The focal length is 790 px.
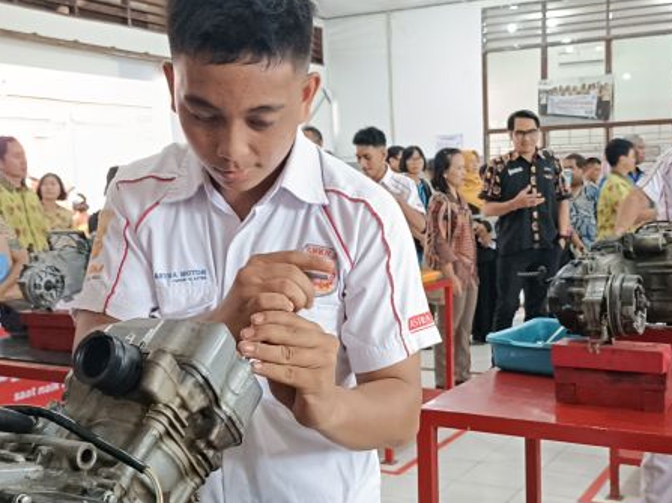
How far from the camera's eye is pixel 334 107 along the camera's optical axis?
11.6m

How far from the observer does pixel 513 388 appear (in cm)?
214

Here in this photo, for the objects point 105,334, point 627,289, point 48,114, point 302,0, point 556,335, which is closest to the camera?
point 105,334

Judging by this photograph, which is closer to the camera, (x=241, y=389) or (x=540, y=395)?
(x=241, y=389)

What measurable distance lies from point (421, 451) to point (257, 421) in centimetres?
90

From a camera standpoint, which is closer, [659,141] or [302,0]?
[302,0]

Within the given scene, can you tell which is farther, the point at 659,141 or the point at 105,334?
the point at 659,141

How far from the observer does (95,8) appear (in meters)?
8.25

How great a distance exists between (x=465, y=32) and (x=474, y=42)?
0.64 ft

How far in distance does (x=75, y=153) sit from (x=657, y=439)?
853 centimetres

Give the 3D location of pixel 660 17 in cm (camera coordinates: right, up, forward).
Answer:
(400, 289, 958)

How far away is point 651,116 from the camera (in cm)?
965

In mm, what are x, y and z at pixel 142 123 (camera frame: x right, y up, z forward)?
(-2273, 1502, 9295)

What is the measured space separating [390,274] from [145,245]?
0.37 metres

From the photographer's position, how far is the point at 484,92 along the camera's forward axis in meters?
10.5

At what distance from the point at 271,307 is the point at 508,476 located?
10.1 ft

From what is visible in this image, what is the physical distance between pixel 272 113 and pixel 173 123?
8.41 m

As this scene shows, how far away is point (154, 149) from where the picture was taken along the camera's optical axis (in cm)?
938

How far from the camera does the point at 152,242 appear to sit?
3.87 ft

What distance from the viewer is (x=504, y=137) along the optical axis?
10459 millimetres

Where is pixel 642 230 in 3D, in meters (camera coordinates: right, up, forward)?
(0.85, 0.06, 2.15)

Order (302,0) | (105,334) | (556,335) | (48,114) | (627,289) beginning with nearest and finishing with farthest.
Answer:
(105,334)
(302,0)
(627,289)
(556,335)
(48,114)

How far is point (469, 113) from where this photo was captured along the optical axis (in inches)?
418
